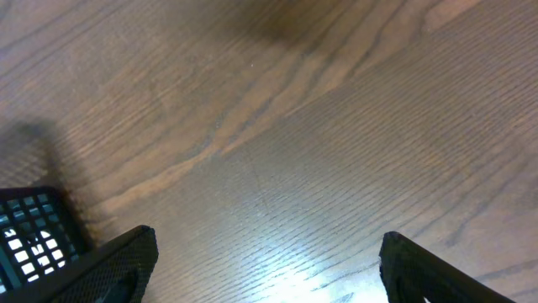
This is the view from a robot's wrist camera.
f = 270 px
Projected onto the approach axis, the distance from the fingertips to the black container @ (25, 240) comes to 11.7 centimeters.
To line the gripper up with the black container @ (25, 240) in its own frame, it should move 22.1 centimeters to the left and 10.6 centimeters down.
